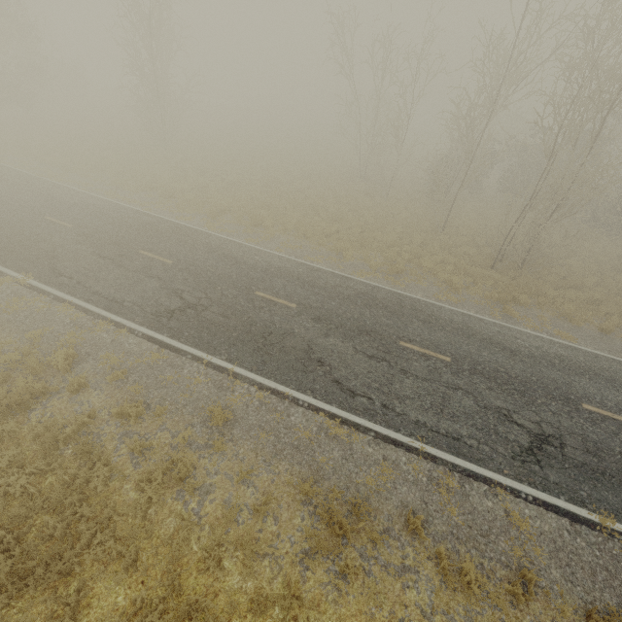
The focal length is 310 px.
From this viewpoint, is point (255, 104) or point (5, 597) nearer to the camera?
point (5, 597)

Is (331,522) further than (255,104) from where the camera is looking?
No

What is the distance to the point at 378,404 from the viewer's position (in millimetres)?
8984

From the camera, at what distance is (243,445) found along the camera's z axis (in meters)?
7.76

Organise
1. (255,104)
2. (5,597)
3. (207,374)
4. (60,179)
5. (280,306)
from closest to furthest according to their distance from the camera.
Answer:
(5,597), (207,374), (280,306), (60,179), (255,104)

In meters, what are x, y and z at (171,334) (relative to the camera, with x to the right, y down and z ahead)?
(-4.56, 0.78, 10.18)

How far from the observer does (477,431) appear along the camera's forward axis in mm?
8680

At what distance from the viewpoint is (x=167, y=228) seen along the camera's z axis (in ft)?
52.2

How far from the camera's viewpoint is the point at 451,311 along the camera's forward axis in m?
13.3

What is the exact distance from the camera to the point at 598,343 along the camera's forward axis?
13.1 meters

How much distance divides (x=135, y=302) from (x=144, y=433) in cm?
526

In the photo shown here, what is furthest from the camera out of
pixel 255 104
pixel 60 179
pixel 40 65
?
pixel 255 104

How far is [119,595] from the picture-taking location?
218 inches

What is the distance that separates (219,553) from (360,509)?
2923mm

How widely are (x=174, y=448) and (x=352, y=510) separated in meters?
4.39

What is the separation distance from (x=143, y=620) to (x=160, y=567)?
0.83m

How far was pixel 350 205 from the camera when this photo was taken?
2272 centimetres

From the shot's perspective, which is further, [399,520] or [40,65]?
[40,65]

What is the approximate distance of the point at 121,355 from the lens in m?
9.46

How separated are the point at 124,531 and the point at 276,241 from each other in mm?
13618
